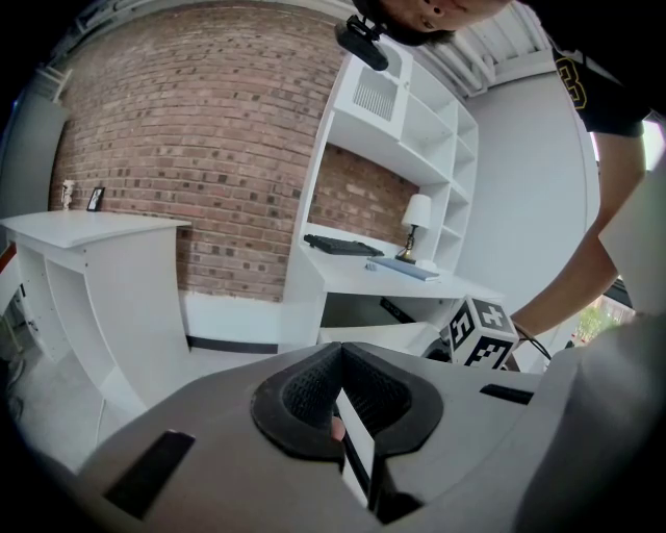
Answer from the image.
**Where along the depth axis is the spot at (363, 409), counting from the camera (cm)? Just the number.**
7.5

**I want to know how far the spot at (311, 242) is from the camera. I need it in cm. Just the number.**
50.2

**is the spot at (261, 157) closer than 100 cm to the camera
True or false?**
True.

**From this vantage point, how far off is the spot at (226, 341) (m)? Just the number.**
0.818

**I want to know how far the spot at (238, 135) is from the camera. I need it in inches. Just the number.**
22.3

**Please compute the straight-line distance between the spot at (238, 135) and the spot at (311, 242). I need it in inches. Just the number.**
27.3

